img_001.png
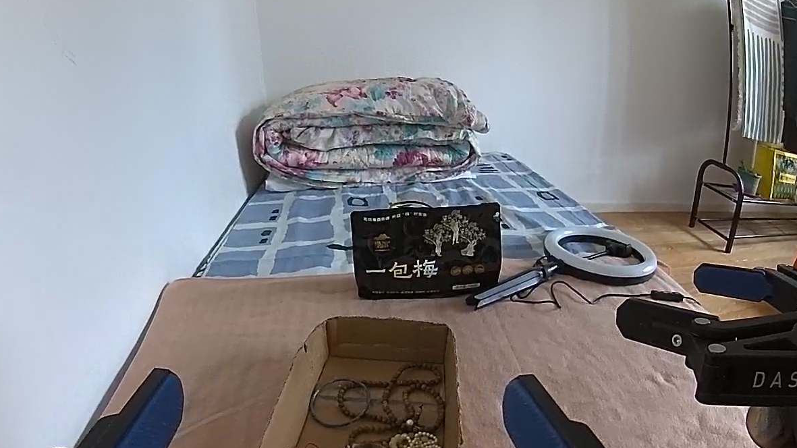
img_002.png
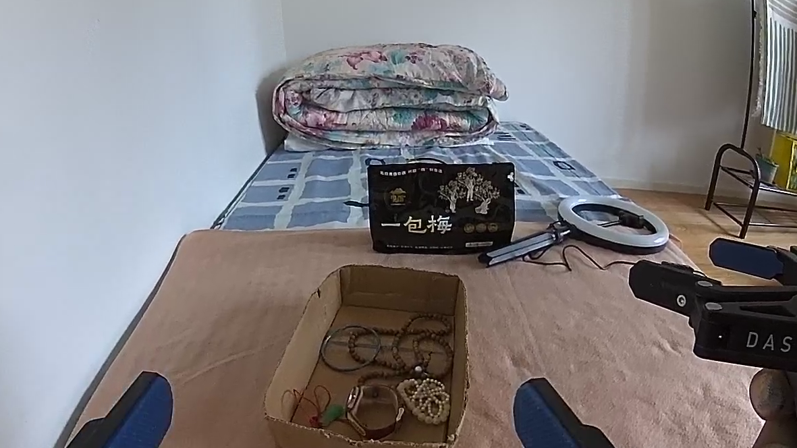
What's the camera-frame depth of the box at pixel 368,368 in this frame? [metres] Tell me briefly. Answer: 0.455 m or so.
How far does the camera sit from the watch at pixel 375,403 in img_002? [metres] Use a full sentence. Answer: The camera is 0.402 m from the watch at pixel 375,403 in img_002.
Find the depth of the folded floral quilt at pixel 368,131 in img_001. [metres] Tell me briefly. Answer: I'd say 1.237 m.
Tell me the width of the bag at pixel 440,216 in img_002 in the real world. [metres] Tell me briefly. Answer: Somewhere near 0.151 m.
